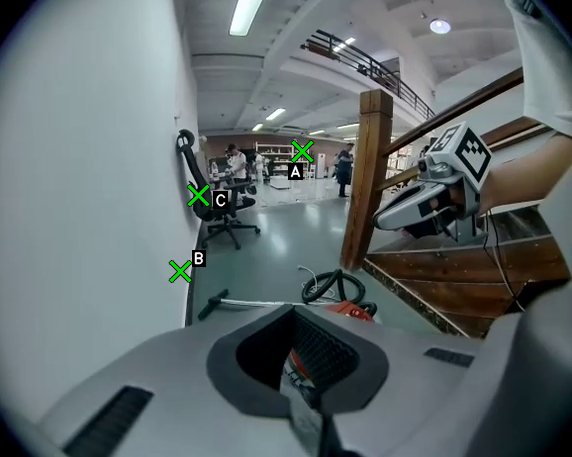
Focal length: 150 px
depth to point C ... 1.3 m.
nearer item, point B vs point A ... Point B.
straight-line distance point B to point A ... 5.6 m.
